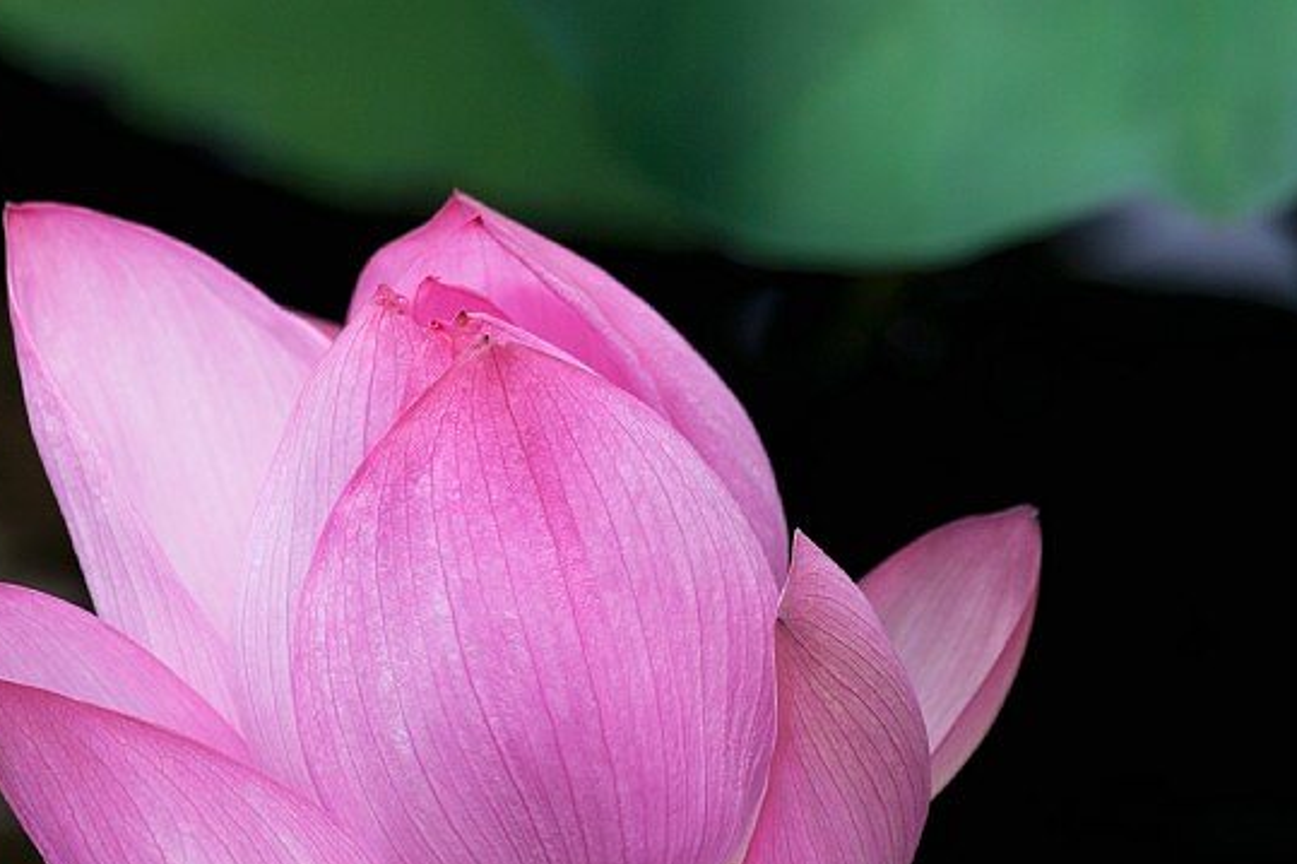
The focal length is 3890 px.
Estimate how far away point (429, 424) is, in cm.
57.9
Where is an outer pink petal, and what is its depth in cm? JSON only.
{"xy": [540, 672], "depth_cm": 58.6}
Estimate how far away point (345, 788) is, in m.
0.605
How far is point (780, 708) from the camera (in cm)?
58.4
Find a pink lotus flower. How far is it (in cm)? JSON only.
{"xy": [443, 667], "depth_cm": 58.8}
